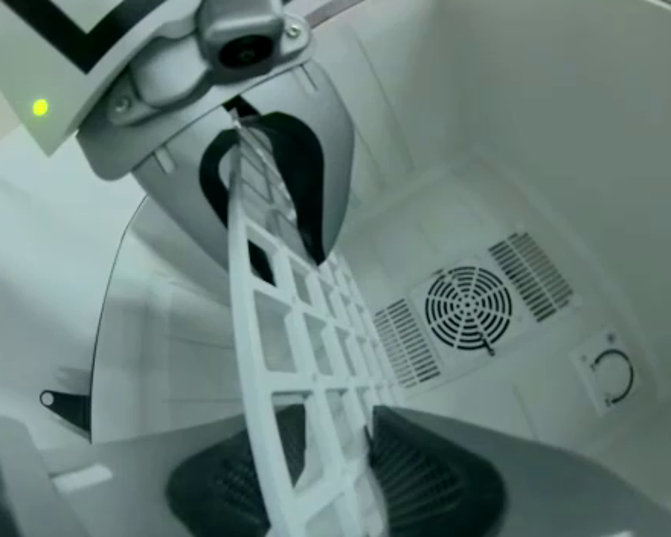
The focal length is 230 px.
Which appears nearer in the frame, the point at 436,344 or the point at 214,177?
the point at 214,177

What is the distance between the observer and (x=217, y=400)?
0.655 ft

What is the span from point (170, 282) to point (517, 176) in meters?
0.40

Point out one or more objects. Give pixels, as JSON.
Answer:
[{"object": "shelf", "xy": [287, 328]}]

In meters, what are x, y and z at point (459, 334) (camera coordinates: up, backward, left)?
(-0.057, -0.186, -0.112)

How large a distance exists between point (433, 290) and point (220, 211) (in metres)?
0.19

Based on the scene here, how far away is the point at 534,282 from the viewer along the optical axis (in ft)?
0.55

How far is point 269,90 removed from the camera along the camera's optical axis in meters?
0.08

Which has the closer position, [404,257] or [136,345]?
[136,345]

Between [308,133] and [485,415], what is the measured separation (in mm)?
229

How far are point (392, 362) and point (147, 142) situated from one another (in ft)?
0.76

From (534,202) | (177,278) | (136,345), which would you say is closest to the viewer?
(136,345)

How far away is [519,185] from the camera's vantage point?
0.20 meters

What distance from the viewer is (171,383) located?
16.9 cm

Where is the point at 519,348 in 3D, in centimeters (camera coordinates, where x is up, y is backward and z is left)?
(-6.3, -15.5, -15.4)

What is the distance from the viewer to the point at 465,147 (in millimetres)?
244

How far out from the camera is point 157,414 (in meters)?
0.14

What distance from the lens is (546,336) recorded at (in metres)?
0.15
